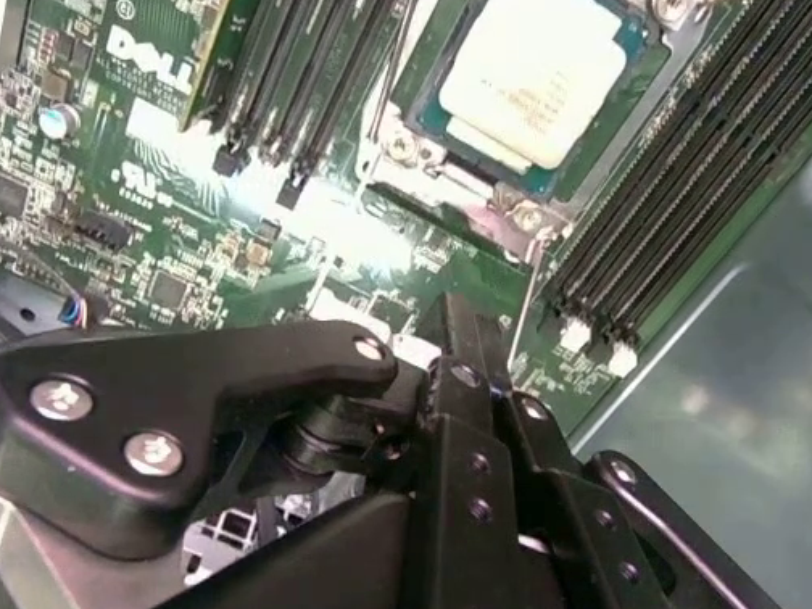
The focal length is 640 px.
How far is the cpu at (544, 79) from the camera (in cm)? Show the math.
Actual span ≈ 4.3 cm
Endpoints: (469, 34), (596, 110)
Span in the image = sqrt((596 - 469)^2 + (110 - 34)^2) = 148 px
Distance from the camera = focal length * actual span / span in the image = 640 * 4.3 / 148 = 18.6 cm
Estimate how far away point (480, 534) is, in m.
0.081
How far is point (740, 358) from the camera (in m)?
0.195
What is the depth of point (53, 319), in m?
0.252
